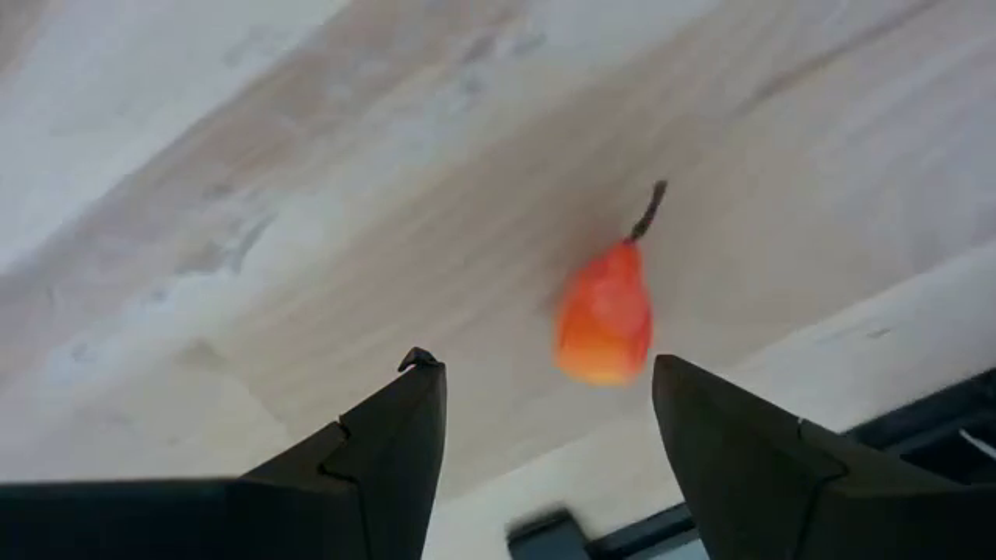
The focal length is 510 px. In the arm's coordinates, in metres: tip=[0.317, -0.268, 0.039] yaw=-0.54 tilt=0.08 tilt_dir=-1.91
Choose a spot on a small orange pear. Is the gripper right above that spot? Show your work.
Small orange pear: at (604, 318)
Going straight down, the gripper lands at: (534, 293)
Offset right in the picture ≈ 0.016 m
Offset up in the picture ≈ 0.004 m
Picture right, in the arm's axes = (cos(yaw), sin(yaw)) = (cos(-0.54), sin(-0.54)) = (0.858, -0.514)
Picture up, in the arm's axes = (-sin(yaw), cos(yaw)) = (0.514, 0.858)
Move = offset right · picture right + offset up · picture up = 0.016 · (0.858, -0.514) + 0.004 · (0.514, 0.858) = (0.016, -0.005) m
Goal = tip + move = (0.317, -0.268) + (0.016, -0.005) = (0.333, -0.273) m
Length of the move = √(0.016² + (-0.005)²) = 0.017 m
Lined up (within 0.02 m)? 0.017 < 0.02, so yes
